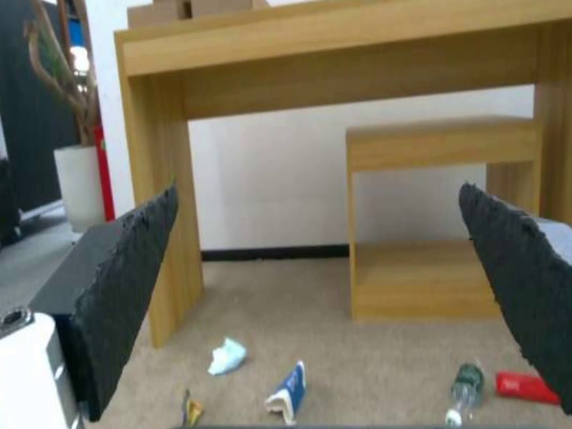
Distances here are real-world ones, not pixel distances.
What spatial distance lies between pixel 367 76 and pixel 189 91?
2.297ft

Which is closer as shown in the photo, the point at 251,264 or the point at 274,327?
the point at 274,327

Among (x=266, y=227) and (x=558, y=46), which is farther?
(x=266, y=227)

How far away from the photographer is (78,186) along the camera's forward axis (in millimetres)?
2021

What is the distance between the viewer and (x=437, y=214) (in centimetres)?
154.2

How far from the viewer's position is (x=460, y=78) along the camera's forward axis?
3.906 ft

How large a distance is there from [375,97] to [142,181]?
33.08 inches

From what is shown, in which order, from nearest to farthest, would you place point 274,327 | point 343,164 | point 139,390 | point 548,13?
1. point 548,13
2. point 139,390
3. point 274,327
4. point 343,164

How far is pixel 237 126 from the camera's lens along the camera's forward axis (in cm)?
166.2

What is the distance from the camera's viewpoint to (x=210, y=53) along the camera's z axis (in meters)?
0.99

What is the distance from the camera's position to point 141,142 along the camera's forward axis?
1.08 meters

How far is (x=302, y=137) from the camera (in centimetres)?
161.9

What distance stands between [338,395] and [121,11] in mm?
1607

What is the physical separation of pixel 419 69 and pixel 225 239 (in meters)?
1.08

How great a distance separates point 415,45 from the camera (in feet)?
3.91

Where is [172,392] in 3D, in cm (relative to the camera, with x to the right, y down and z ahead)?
(-31.9, 37.6, 98.2)

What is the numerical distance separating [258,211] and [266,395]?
0.87m

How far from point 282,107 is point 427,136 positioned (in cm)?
54.2

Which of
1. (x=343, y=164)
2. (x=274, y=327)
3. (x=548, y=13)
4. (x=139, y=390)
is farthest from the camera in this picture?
(x=343, y=164)

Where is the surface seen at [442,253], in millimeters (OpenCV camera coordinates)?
(625, 116, 1354)

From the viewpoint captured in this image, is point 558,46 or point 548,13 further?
point 558,46

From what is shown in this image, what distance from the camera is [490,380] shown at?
0.88 metres

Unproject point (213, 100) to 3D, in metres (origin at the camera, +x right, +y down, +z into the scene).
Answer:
(-0.289, -0.343, 1.362)
